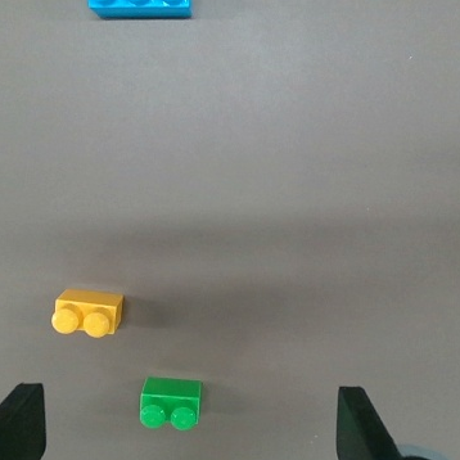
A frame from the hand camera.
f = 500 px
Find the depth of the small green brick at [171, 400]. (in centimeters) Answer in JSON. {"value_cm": 52.3}
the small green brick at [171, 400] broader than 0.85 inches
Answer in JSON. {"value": true}
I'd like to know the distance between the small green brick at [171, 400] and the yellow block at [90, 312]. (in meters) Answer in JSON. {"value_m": 0.127}
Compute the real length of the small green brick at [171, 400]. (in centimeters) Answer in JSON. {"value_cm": 6.2}
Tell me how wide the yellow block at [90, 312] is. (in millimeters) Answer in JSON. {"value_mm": 63}
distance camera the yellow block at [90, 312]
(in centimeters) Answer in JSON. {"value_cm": 50.0}
